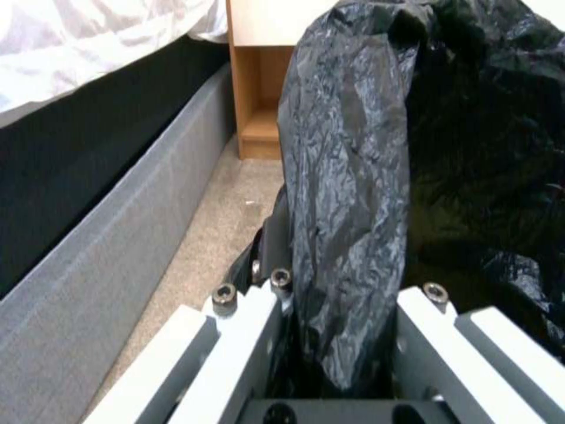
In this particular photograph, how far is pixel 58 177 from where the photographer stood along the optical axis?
0.414 metres

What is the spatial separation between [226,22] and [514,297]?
856 millimetres

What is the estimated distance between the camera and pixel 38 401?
14.35 inches

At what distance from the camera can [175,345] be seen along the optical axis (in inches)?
2.96

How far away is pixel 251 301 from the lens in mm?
90

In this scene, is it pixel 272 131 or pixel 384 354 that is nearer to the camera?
pixel 384 354

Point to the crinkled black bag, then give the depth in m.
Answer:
[346, 194], 0.092 m

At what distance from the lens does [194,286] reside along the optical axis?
61.0cm

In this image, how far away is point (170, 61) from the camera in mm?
688

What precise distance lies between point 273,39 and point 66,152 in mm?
560

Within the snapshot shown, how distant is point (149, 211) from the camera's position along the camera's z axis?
56.7 centimetres

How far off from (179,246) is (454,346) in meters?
0.686

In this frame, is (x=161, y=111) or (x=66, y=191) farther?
(x=161, y=111)

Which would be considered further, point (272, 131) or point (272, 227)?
point (272, 131)

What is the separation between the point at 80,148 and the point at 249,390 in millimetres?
496

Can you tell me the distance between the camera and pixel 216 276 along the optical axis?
0.624 metres

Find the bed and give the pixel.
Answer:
[118,235]

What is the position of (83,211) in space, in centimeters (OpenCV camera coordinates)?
(-32.2, 0.0, 46.3)

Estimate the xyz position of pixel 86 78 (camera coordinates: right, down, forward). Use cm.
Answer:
(-27.0, -13.7, 39.4)
